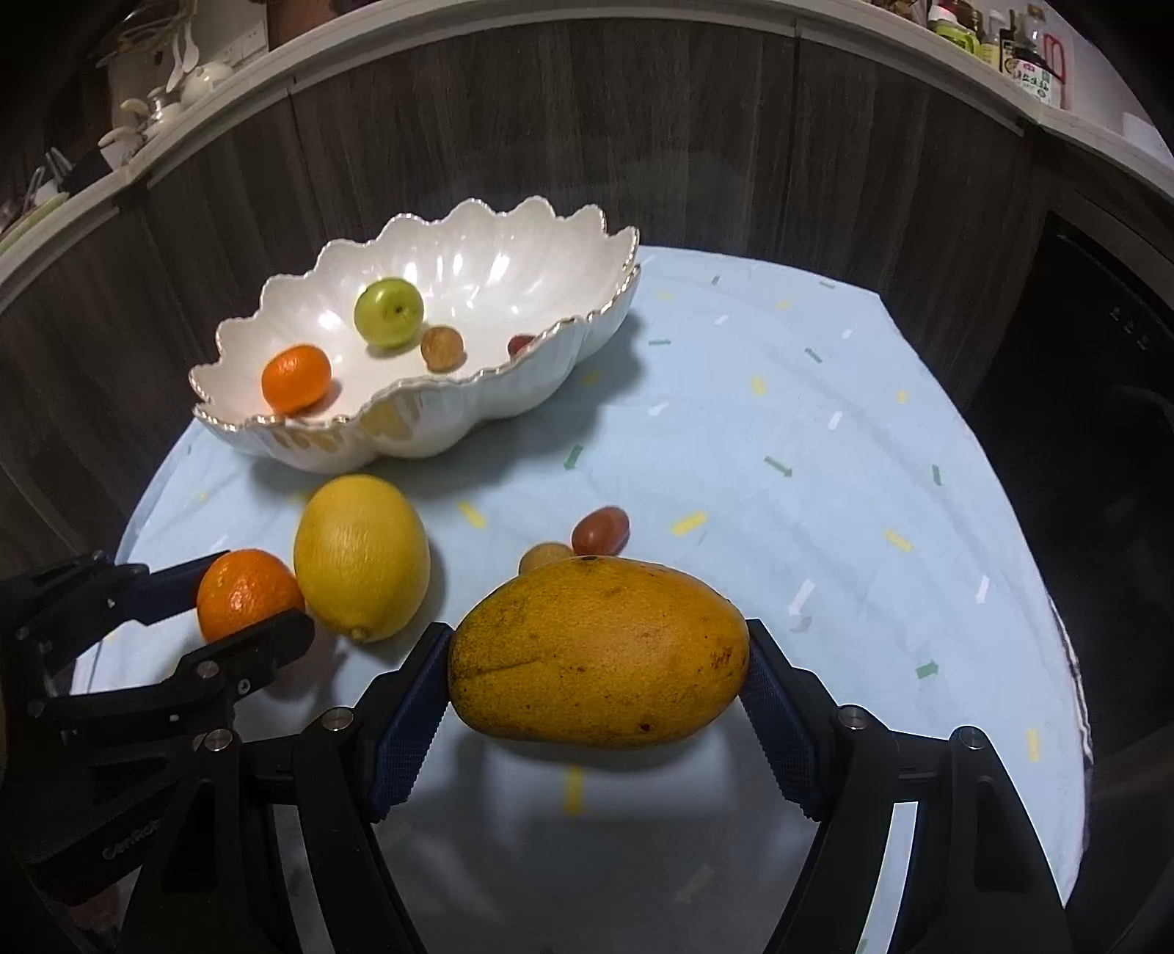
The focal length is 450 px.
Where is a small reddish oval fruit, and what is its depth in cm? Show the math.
Pixel: (601, 534)
Edges: (574, 530), (629, 530)
Apparent span = 629 − 574 = 55 px
True span ≈ 2.2 cm
Distance from the camera = focal length × true span ÷ apparent span = 450 × 2.2 ÷ 55 = 18.0 cm
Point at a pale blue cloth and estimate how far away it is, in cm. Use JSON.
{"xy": [760, 398], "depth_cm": 23.3}
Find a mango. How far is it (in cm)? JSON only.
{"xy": [588, 650], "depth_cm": 9.2}
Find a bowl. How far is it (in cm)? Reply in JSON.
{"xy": [527, 269], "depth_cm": 30.5}
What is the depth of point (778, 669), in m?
0.090
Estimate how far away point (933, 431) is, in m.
0.206
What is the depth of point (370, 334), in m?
0.252
